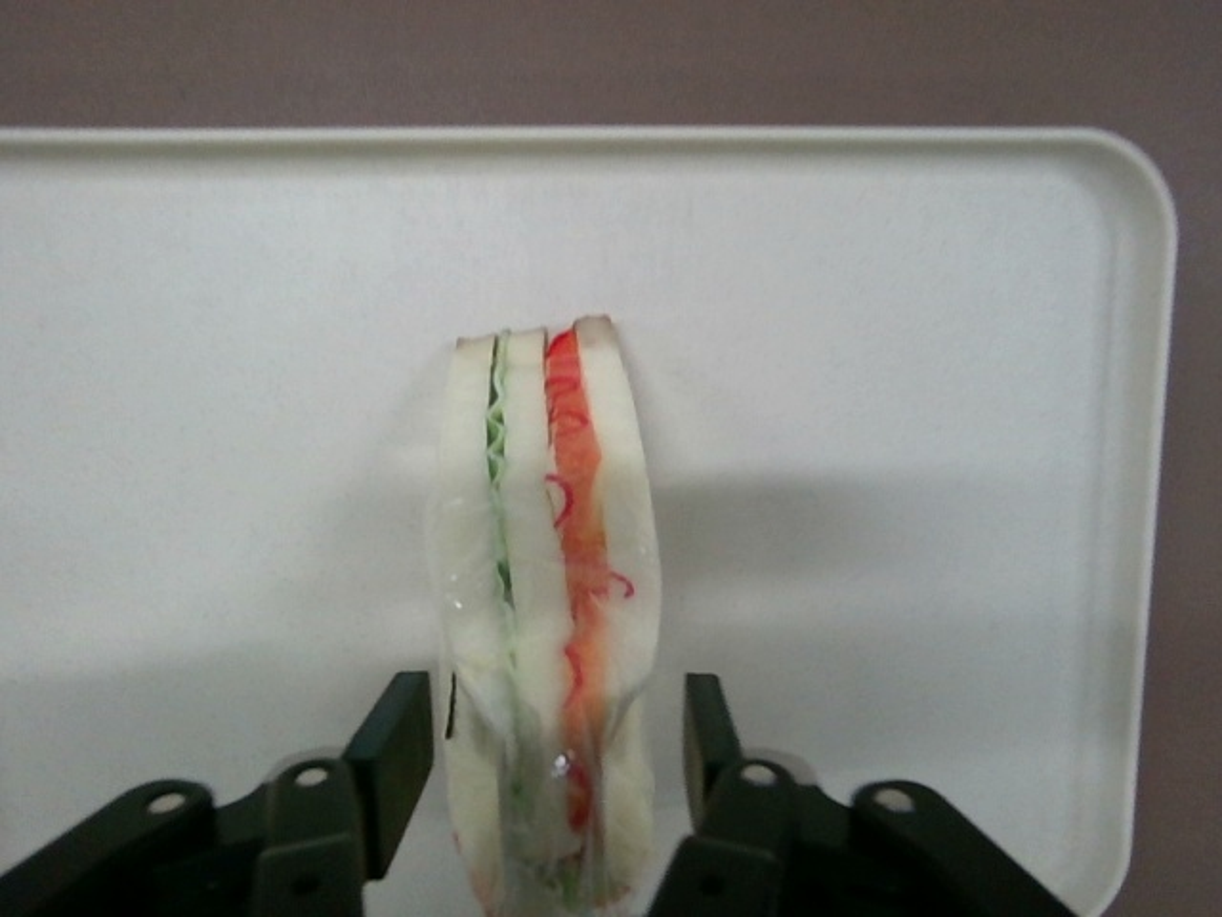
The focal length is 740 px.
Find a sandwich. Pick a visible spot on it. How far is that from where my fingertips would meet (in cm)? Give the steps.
Where the fingertips would meet: at (561, 705), depth ≈ 16.3 cm
Sandwich: at (545, 612), depth ≈ 15.6 cm
Ahead = object depth - fingertip depth = 15.6 - 16.3 = -0.7 cm
Right of the fingertips ≈ -0.3 cm
Down from the fingertips ≈ -2.2 cm
Total distance = sqrt(ahead^2 + right^2 + down^2) = sqrt((-0.7)^2 + (-0.3)^2 + (-2.2)^2) = 2.3 cm
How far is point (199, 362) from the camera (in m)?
0.206
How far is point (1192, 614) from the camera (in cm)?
25.0
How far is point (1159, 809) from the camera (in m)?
0.258
